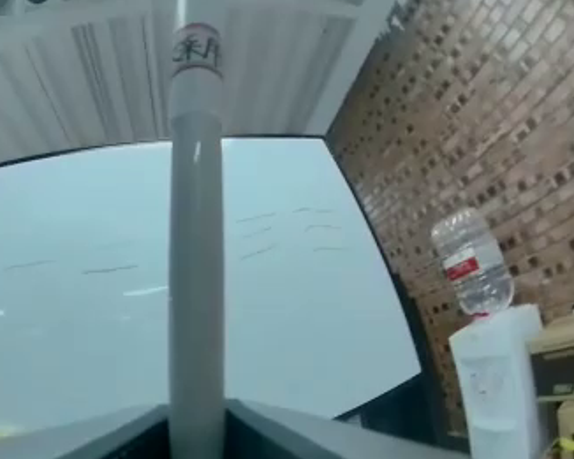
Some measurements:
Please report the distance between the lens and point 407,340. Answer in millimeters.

Point 407,340 sits about 794 mm away.

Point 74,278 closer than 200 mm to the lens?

no

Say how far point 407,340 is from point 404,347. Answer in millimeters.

Roughly 27 mm.

